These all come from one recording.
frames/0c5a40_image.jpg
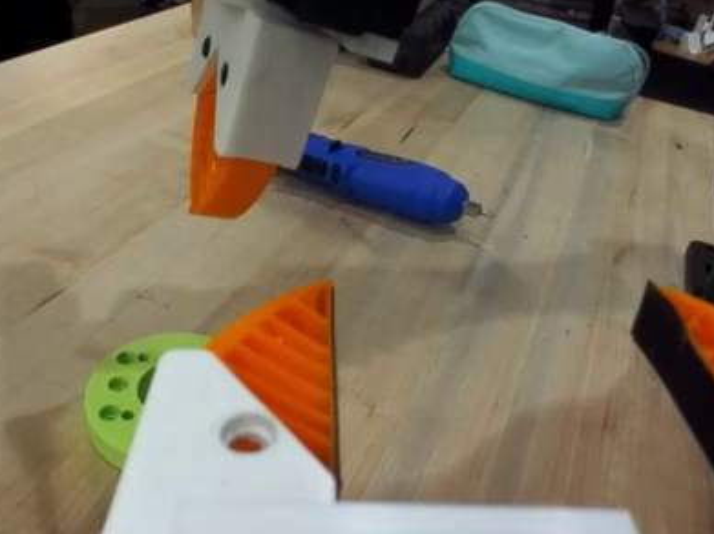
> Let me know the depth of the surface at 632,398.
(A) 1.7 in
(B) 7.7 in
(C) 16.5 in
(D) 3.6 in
(C)
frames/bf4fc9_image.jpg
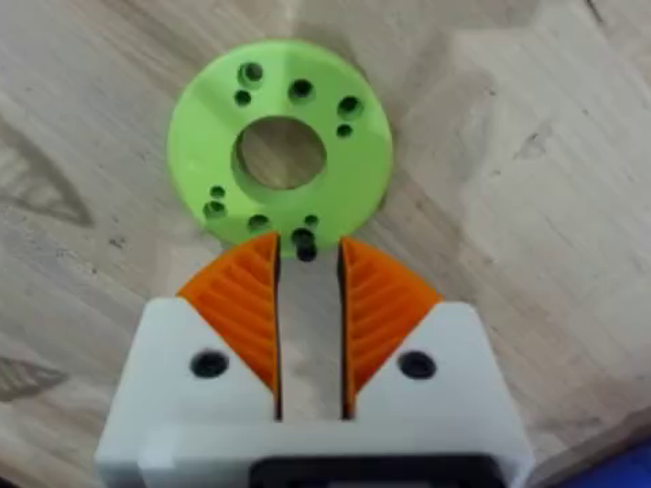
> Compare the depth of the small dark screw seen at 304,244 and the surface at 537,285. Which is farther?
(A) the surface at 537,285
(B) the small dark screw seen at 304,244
(A)
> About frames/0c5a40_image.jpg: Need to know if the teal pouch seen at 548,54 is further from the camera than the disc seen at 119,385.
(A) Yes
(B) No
(A)
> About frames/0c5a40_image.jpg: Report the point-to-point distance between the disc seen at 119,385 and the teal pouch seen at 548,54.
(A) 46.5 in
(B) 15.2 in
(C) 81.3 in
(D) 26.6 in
(D)
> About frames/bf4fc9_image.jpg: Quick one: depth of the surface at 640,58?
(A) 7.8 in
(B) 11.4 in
(A)
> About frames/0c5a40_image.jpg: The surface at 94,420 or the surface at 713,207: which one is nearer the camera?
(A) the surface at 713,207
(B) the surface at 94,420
(B)
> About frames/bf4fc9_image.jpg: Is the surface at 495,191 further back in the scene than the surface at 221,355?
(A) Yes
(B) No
(A)
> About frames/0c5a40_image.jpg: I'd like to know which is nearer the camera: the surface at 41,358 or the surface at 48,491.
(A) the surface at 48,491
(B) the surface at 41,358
(A)
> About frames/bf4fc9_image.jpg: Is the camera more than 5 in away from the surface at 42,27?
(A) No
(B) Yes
(B)
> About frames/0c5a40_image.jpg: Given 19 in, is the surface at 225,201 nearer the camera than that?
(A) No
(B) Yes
(B)
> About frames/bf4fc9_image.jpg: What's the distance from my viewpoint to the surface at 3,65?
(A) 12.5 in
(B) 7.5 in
(B)
